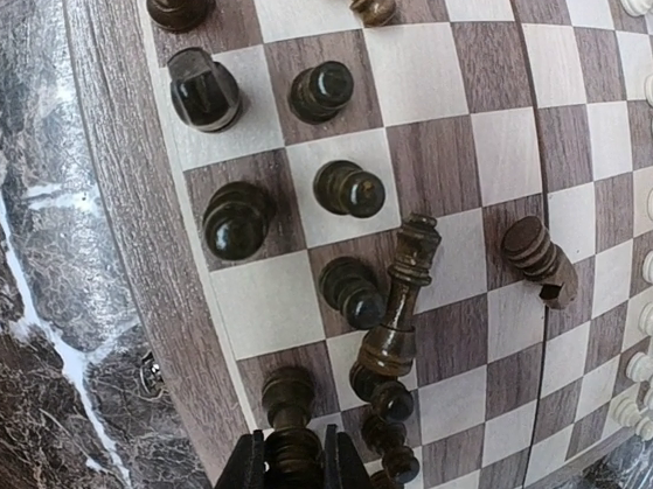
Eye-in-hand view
Q1. As viewed from the wrist camera, by how much is the dark pawn at (321, 89) above or below the gripper's line, in centimetres? A rough figure will do. Number only. Positive means up.
A1. +8

Q2. To have my jaws aim straight at the chessboard at (498, 111), which way in my camera view: up or down?
A2. up

Q3. How far apart sideways are the gripper tips and the chessboard at (498, 111), and in what direction, in centimetres? A rough figure will do. Number only. Use signs: + is right.
A3. +7

Q4. Forward gap along the tool axis between gripper tips and the chessboard at (498, 111), in centimetres? A rough figure will do. Number only.
A4. 6

